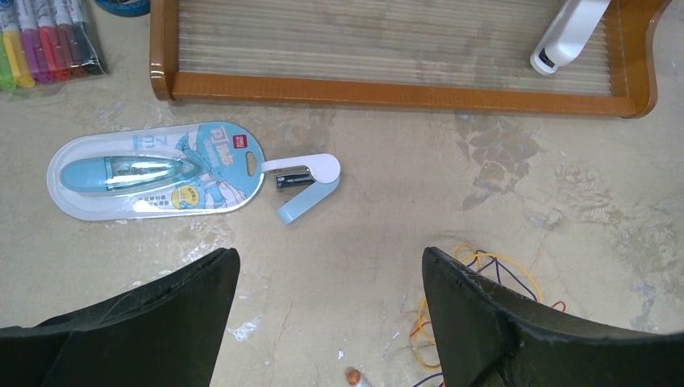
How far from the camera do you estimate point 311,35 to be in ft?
1.087

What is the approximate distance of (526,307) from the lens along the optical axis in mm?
83

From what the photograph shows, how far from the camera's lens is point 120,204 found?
28.1 centimetres

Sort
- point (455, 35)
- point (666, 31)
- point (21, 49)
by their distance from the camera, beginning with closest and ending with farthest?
point (21, 49) < point (455, 35) < point (666, 31)

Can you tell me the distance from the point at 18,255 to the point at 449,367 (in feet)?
1.077

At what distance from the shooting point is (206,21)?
312 millimetres

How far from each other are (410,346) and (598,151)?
30.2 cm

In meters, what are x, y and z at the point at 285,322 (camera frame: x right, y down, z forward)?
(-0.055, 0.110, 0.304)

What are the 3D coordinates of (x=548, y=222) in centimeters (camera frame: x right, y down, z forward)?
(21.4, 2.8, 36.8)

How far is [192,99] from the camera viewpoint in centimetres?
30.2

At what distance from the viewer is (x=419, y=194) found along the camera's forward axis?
340 mm

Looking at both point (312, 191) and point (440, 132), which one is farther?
point (440, 132)

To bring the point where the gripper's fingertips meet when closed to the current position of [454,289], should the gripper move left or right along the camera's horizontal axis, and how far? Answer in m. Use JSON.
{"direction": "right", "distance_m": 0.041}

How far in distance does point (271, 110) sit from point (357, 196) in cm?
11.3

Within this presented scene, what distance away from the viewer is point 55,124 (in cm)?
28.0

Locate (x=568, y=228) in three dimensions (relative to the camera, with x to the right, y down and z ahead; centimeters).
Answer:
(23.9, 3.4, 37.2)

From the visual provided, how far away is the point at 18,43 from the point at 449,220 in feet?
1.290

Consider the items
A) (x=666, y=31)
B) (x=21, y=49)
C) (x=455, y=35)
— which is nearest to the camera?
(x=21, y=49)

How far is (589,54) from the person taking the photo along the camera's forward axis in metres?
0.396

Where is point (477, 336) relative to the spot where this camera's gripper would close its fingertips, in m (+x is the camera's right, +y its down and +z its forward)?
(0.041, 0.011, -0.061)

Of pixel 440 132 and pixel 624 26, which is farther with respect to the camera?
pixel 624 26

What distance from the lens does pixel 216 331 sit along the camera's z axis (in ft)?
0.401

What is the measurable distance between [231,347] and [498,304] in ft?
0.881

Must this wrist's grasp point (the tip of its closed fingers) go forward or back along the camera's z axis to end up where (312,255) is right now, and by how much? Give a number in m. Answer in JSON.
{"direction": "forward", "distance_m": 0.166}

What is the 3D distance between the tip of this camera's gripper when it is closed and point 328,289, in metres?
0.176

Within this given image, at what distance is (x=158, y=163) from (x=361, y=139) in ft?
0.584

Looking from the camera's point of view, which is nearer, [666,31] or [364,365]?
[364,365]
